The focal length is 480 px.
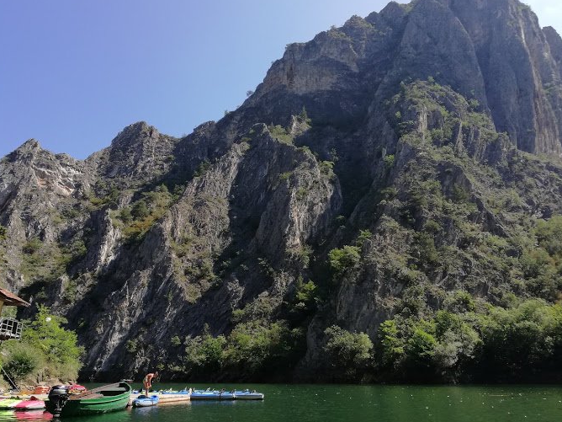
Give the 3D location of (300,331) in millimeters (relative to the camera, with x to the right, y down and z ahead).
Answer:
(3114, 18997, 75410)

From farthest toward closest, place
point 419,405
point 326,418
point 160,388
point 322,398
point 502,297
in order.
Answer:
point 502,297, point 160,388, point 322,398, point 419,405, point 326,418

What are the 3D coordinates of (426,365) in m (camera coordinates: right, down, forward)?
(17.92, 18.92, 59.01)

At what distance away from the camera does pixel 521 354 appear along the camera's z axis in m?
57.6

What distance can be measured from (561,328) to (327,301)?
3218cm

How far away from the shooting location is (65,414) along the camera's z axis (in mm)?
27059

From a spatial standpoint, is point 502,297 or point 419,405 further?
point 502,297

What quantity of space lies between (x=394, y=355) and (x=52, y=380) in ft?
130

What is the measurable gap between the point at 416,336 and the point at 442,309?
8.96m

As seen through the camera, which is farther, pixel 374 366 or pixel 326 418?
pixel 374 366

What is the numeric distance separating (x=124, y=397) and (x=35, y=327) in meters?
41.3

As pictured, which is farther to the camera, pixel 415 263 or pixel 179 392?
pixel 415 263

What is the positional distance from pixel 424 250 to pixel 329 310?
18197mm

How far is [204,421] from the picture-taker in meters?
27.1

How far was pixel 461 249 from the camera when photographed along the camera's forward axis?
257ft

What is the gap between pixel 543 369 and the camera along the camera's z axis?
189 ft

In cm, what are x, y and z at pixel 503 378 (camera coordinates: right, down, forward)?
(2682, 2019, 5812)

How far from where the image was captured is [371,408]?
104 feet

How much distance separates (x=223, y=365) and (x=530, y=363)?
43148mm

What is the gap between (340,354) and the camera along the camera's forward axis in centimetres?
6428

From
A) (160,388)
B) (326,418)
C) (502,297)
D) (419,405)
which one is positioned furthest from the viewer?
(502,297)

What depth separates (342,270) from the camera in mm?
76926

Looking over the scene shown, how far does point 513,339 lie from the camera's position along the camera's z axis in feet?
188
